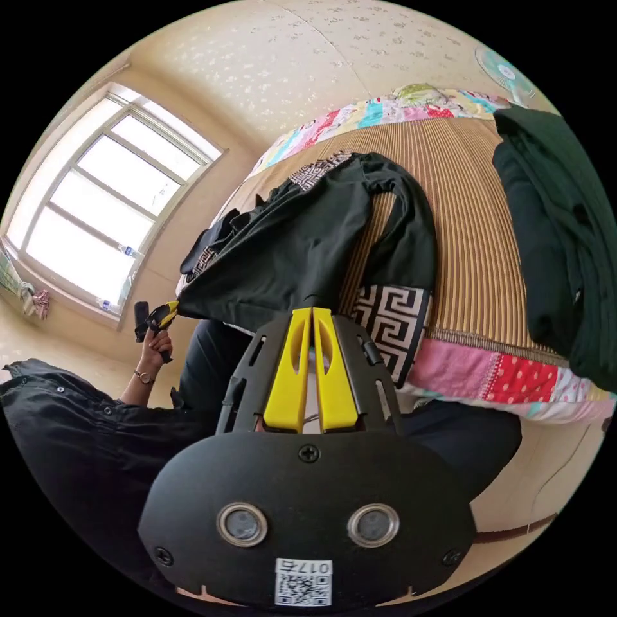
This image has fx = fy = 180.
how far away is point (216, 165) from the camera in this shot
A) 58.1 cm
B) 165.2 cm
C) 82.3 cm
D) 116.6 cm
D
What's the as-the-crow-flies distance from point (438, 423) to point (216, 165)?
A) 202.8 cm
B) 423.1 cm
A
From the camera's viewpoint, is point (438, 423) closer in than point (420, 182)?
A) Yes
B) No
A
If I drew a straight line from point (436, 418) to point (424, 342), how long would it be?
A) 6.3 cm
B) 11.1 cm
B
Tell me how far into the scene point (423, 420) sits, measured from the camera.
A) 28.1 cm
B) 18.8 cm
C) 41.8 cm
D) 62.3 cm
B
